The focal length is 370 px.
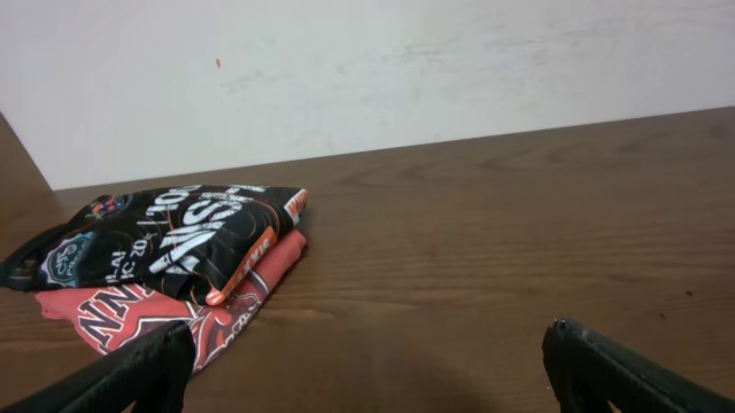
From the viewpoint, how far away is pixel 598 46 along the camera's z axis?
54.8 centimetres

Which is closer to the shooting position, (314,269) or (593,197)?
(314,269)

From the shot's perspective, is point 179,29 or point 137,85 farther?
point 137,85

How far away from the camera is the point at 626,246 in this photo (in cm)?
35.1

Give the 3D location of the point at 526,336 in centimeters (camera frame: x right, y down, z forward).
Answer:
(11.8, 9.8, 28.2)

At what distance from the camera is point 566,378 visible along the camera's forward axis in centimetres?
8.5

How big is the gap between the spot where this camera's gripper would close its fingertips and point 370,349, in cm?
20.9

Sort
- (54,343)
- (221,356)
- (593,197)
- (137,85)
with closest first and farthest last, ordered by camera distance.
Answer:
(221,356), (54,343), (593,197), (137,85)

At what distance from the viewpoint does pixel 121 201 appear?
38.2 centimetres

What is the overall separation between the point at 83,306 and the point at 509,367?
345mm

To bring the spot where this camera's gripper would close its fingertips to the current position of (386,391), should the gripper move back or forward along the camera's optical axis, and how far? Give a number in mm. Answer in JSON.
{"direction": "forward", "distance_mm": 163}

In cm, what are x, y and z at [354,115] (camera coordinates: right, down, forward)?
(-2.6, -14.7, 59.2)

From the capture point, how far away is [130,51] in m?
0.54

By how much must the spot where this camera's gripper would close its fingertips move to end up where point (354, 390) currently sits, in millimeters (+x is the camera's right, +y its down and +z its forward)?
(-11, 95, 167)

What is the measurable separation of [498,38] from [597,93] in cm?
19.0

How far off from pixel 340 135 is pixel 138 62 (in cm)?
31.7

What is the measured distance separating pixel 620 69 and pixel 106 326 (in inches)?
28.54

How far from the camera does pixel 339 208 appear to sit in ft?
1.56

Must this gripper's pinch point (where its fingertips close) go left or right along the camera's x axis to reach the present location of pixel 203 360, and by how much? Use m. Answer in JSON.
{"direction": "left", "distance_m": 0.129}

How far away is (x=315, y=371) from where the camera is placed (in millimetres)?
279

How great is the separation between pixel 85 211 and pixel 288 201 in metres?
0.21

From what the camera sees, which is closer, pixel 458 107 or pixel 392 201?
pixel 392 201

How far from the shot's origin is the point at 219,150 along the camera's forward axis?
2.033 feet

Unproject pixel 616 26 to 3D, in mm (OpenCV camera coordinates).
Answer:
(356, -263, 535)

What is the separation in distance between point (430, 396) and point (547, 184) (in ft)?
1.04

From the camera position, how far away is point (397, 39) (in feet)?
1.76

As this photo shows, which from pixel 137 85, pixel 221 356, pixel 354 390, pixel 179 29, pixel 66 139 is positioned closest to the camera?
pixel 354 390
